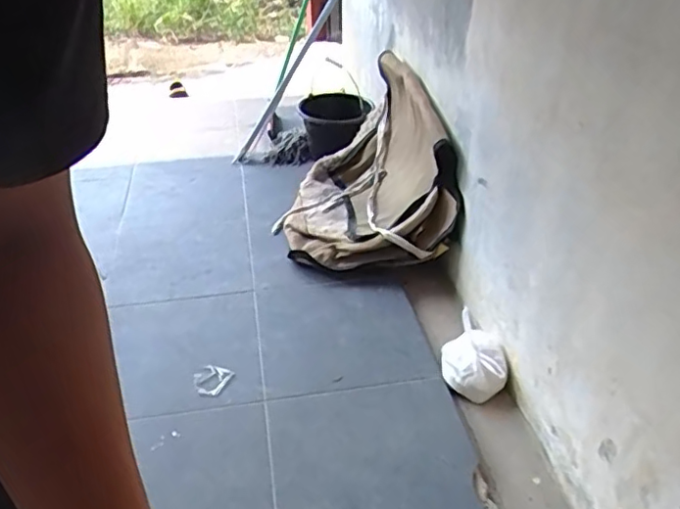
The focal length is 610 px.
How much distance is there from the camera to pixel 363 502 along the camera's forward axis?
41.63 inches

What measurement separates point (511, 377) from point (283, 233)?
2.551 feet

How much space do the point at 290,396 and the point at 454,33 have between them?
34.24 inches

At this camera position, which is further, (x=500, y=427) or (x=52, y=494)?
(x=500, y=427)

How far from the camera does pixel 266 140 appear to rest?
7.118 feet

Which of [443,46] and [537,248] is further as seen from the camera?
[443,46]

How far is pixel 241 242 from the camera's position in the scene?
175.2cm

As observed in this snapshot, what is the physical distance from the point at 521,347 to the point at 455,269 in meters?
0.341

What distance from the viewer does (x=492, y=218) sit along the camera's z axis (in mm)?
1311

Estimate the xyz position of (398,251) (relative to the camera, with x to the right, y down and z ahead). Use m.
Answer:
(0.144, -0.008, 1.507)

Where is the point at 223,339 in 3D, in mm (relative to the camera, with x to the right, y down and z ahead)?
(-272, 198, 1428)

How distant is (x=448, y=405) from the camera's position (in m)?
1.246

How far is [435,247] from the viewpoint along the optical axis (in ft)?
4.987

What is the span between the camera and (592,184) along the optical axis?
3.167 feet

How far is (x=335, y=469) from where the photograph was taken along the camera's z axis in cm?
111.8

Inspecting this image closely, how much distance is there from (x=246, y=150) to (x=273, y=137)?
109 mm

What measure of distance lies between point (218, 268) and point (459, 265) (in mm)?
649

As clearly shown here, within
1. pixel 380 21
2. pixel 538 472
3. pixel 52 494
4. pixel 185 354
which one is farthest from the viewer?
pixel 380 21

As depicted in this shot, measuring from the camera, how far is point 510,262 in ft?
4.018

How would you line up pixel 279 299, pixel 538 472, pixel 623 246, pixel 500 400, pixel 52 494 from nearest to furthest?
pixel 52 494
pixel 623 246
pixel 538 472
pixel 500 400
pixel 279 299

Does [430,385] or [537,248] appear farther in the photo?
[430,385]

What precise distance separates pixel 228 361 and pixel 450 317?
54.9 centimetres

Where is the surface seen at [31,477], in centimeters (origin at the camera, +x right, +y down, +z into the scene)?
(-17.1, 12.4, 33.9)
